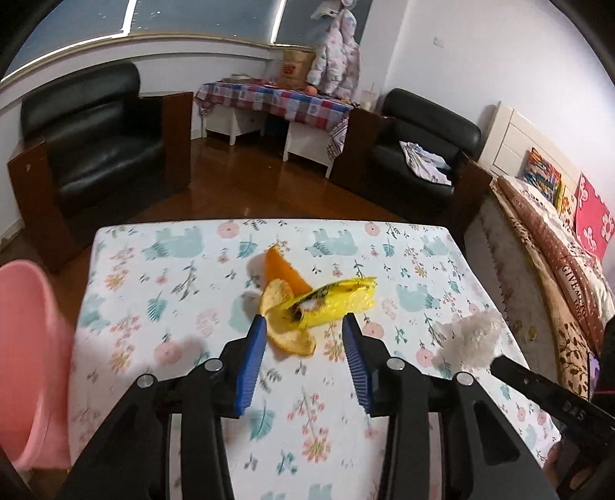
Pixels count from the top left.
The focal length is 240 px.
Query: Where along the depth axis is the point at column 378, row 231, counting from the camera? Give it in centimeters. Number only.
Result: 30.7
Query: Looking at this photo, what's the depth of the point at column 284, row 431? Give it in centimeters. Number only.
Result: 13.3
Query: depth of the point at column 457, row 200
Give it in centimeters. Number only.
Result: 109.2
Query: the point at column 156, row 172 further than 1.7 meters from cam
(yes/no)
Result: no
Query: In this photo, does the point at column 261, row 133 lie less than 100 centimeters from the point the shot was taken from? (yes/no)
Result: no
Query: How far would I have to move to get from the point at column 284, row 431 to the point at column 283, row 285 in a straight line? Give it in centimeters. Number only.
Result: 11.3
